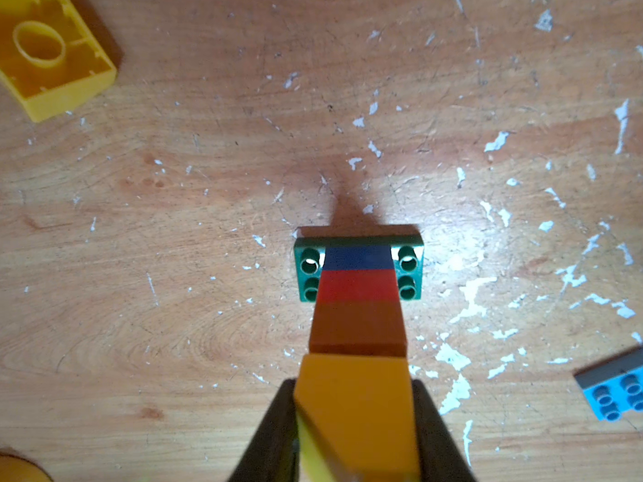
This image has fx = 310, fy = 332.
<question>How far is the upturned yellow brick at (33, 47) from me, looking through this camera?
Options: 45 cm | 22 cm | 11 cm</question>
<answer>11 cm</answer>
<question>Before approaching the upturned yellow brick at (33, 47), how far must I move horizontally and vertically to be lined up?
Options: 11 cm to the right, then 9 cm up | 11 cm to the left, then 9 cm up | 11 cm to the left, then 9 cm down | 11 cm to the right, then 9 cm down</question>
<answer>11 cm to the left, then 9 cm up</answer>
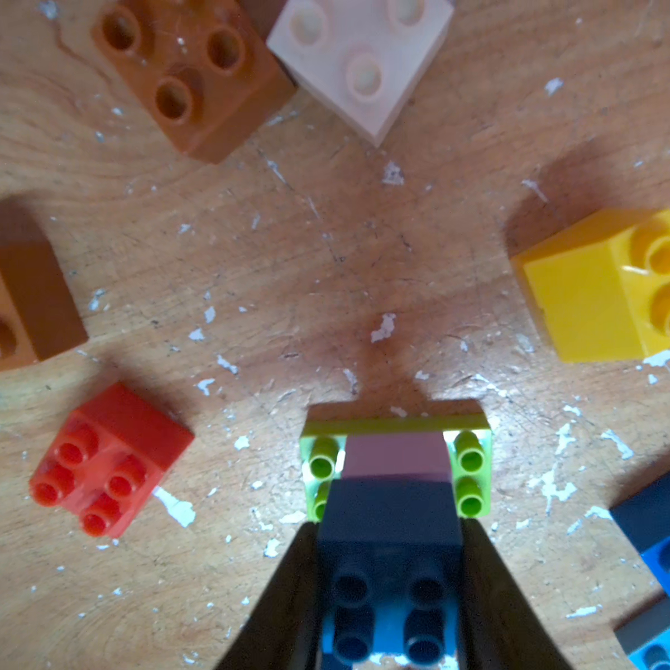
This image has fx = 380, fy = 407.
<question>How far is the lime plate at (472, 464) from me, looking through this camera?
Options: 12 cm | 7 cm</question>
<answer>12 cm</answer>
